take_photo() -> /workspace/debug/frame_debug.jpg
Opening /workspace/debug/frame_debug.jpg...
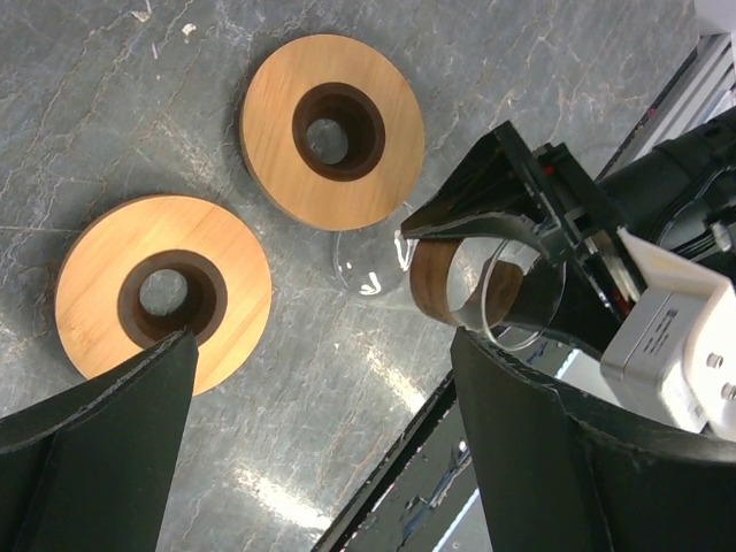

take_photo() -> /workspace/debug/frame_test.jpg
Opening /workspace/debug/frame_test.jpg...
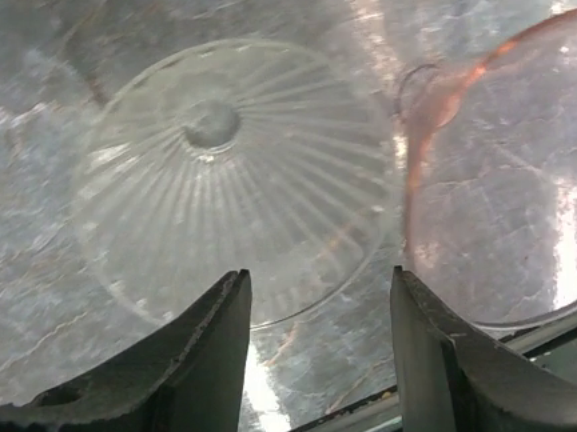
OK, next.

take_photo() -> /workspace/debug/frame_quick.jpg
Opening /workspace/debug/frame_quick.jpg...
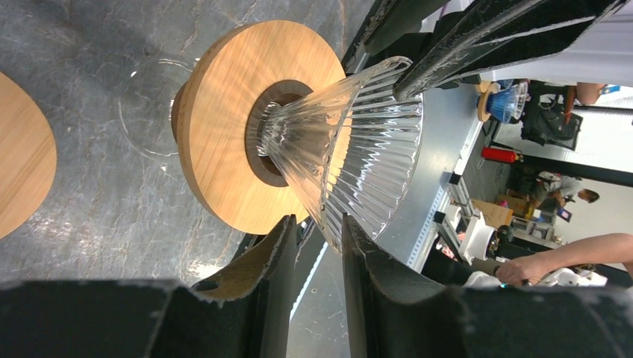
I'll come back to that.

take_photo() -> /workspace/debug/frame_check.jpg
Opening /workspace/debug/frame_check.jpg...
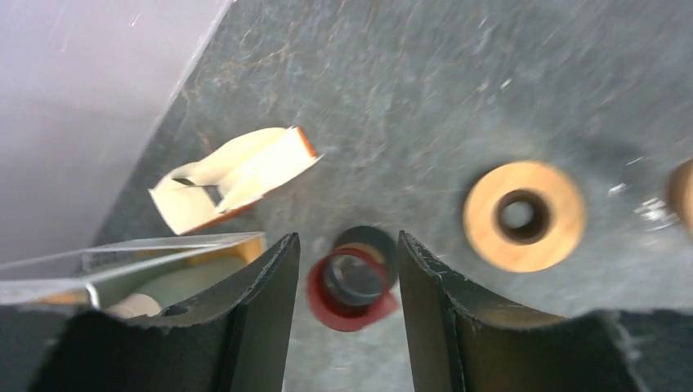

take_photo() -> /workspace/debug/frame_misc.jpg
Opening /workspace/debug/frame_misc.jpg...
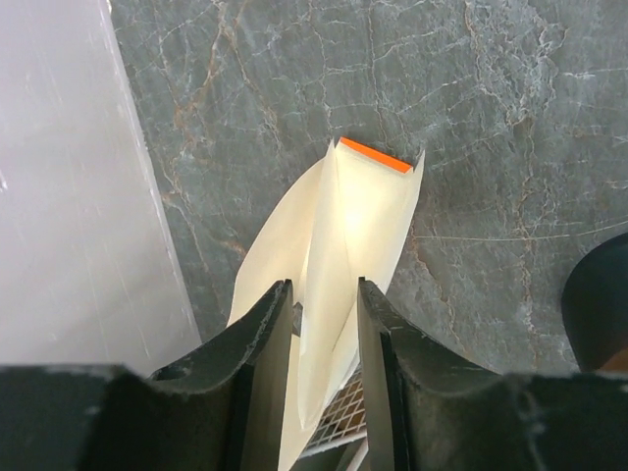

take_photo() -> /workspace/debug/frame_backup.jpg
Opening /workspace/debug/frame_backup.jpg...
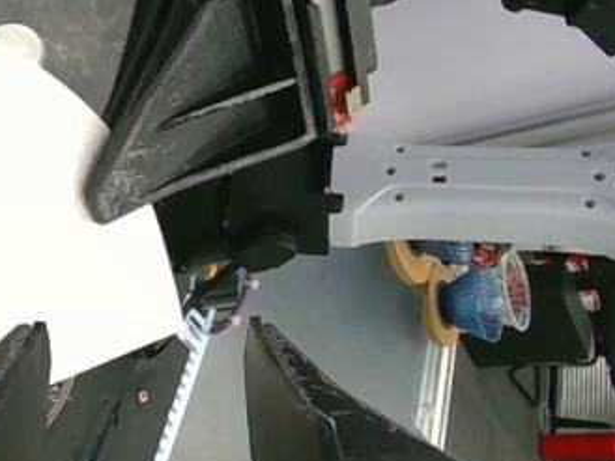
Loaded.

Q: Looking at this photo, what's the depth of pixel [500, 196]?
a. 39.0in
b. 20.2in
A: b
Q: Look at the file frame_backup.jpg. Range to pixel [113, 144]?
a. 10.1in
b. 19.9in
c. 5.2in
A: a
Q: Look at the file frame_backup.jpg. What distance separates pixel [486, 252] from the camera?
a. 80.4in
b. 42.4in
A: b
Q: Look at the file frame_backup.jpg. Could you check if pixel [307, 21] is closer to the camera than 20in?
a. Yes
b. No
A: a
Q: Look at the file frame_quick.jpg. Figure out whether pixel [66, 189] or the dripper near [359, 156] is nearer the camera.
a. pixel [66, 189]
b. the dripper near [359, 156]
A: b
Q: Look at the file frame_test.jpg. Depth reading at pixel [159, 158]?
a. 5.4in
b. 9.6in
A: b
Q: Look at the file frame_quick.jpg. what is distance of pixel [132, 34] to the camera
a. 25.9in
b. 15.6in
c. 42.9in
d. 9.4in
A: d
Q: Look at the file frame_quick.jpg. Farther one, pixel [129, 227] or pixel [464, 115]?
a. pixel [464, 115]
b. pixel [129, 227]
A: a
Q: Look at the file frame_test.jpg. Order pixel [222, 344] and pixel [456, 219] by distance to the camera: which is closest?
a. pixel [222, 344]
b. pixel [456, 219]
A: a
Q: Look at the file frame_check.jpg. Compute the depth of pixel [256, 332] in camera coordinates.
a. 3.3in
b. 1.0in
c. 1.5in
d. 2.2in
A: a
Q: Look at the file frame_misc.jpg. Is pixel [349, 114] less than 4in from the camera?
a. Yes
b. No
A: b
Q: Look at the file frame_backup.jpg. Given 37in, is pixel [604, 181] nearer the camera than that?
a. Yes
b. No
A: a
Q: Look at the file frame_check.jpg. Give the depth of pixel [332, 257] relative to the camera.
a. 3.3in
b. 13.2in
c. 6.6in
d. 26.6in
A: b
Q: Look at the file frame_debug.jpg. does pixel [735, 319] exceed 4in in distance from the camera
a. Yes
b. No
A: a
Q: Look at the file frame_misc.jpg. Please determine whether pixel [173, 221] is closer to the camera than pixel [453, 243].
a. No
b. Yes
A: a
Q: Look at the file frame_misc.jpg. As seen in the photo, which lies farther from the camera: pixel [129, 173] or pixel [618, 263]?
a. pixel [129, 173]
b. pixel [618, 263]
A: a
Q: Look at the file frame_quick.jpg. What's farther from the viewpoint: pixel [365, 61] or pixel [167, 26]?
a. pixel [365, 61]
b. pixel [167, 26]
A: a
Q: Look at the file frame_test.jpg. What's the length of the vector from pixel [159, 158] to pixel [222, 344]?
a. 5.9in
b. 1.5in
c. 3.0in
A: a
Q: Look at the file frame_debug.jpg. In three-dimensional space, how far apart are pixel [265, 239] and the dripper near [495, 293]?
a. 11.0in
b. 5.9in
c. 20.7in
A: b
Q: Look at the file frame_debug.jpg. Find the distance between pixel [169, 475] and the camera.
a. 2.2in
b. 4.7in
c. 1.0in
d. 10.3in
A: b
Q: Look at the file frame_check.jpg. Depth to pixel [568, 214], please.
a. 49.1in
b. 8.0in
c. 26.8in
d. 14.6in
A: d
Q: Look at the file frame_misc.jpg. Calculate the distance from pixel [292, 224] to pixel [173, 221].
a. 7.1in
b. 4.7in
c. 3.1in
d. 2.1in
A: a
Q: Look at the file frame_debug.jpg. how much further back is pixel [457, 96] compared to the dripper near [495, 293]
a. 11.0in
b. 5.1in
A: b
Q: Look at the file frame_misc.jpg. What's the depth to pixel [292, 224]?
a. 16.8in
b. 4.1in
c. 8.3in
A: c
